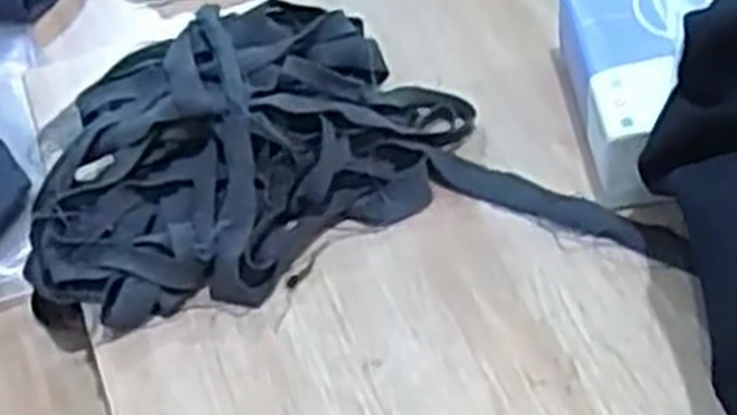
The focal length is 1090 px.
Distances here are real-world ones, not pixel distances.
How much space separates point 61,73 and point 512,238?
0.28 m

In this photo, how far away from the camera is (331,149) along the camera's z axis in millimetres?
541

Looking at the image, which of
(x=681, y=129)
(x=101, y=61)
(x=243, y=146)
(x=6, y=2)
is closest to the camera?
(x=681, y=129)

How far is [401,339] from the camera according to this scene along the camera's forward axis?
0.49m

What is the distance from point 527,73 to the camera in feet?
2.00

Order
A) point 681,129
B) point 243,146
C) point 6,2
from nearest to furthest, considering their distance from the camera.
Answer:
1. point 681,129
2. point 243,146
3. point 6,2

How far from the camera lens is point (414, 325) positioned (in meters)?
0.50

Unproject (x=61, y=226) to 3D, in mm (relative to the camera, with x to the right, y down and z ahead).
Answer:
(-148, 9, 537)

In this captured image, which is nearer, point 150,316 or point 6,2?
point 150,316

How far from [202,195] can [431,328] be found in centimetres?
13.1

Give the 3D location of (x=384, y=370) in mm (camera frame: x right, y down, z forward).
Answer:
(8, 73, 488)

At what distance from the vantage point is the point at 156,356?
1.671 ft

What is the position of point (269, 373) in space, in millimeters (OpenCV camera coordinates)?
(-44, 75, 494)

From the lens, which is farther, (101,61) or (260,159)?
(101,61)

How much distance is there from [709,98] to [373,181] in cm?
17.0

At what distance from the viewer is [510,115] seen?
0.61 metres

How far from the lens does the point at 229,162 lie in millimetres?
537

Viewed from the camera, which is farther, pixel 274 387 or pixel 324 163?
pixel 324 163

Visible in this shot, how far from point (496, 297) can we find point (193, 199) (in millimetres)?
156

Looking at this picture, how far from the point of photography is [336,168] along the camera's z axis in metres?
0.54

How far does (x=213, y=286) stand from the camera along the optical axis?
519 millimetres

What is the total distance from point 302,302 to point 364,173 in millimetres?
75

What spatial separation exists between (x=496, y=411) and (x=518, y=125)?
7.86 inches
